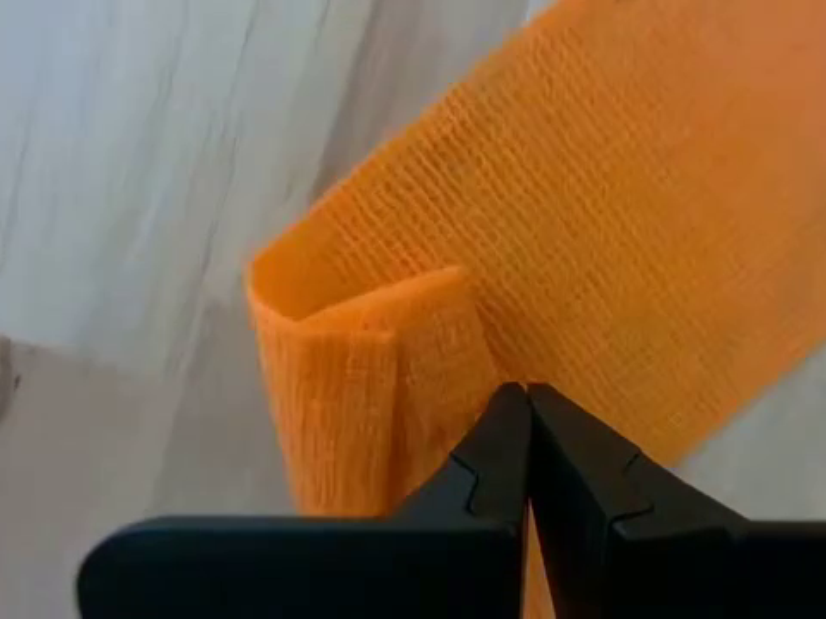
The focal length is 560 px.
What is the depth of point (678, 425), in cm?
12.6
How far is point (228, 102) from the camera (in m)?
0.105
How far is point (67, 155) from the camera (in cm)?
10.4
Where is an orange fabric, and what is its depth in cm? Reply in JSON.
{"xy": [634, 220], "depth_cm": 11.7}
